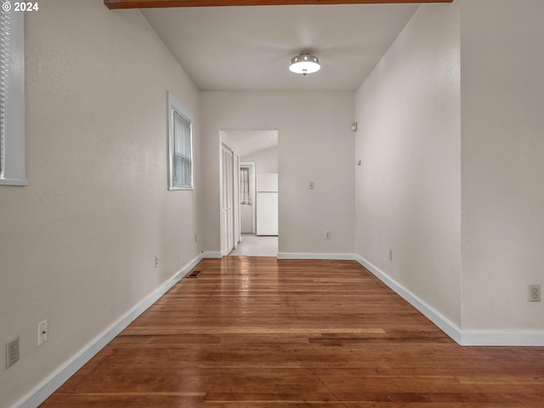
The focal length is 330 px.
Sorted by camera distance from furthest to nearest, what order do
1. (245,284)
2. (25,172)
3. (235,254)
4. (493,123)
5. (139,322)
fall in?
(235,254), (245,284), (139,322), (493,123), (25,172)

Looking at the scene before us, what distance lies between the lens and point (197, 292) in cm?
338

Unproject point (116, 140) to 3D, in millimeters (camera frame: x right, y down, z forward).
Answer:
(-1137, -464, 2416)

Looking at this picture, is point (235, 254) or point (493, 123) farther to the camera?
point (235, 254)

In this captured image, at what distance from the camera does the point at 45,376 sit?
5.41 feet

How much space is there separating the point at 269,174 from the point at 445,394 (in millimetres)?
7312

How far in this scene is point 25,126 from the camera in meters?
1.51

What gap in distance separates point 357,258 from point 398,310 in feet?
7.19

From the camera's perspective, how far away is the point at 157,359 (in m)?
2.02

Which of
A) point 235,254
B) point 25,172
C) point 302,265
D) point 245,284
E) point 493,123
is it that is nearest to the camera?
point 25,172

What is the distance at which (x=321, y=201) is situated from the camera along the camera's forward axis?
17.0 feet

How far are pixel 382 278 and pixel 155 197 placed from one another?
105 inches

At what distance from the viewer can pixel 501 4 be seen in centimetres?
212

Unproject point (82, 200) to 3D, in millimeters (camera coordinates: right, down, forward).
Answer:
(-1137, -23, 1973)

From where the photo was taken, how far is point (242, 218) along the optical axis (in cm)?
934

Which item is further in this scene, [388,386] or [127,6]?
[127,6]

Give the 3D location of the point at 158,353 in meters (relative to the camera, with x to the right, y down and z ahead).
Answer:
(-0.72, 0.95, 2.11)

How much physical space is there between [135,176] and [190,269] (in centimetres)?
199

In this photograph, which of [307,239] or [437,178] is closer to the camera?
[437,178]

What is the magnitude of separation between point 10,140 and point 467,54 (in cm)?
261

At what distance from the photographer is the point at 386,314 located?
2.78 metres

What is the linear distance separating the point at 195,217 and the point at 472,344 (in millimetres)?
3647

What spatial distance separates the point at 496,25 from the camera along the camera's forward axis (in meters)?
2.13
